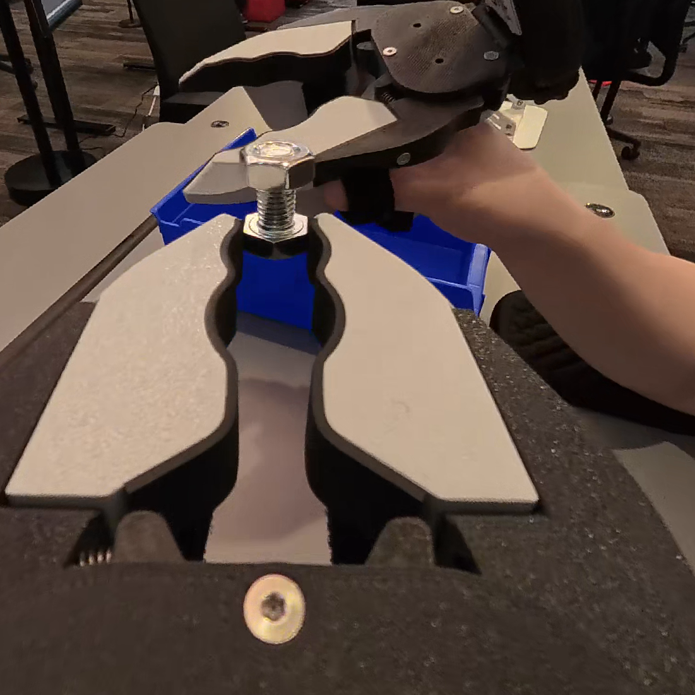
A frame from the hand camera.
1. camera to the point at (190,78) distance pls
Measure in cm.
about 23.0 cm
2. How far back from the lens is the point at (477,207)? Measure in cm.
about 26.3 cm
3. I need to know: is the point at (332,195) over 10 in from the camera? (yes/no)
no
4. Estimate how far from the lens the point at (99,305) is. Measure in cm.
about 8.8 cm
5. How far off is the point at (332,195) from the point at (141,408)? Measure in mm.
about 164 mm
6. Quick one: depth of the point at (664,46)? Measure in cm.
about 184.5 cm
